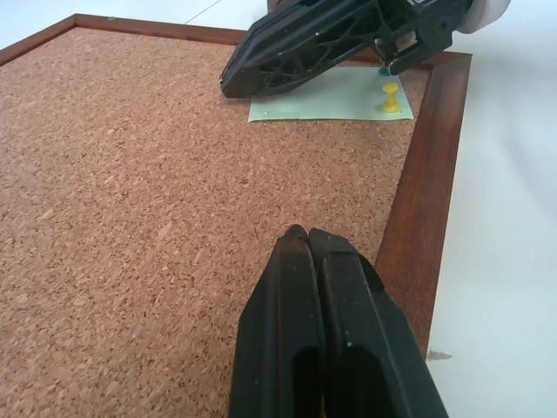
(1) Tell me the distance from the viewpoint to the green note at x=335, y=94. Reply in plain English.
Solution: By my estimate, the green note at x=335, y=94 is 6.6 inches from the camera.
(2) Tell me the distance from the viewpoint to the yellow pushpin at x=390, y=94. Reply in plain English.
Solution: By my estimate, the yellow pushpin at x=390, y=94 is 5.9 inches from the camera.
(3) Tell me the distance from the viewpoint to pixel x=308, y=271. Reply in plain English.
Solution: By my estimate, pixel x=308, y=271 is 2.9 inches from the camera.
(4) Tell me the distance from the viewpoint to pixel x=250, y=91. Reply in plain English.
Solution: By my estimate, pixel x=250, y=91 is 6.4 inches from the camera.
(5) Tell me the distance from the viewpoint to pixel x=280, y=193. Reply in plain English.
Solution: By my estimate, pixel x=280, y=193 is 5.0 inches from the camera.
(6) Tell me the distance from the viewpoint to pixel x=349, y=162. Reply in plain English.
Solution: By my estimate, pixel x=349, y=162 is 5.3 inches from the camera.
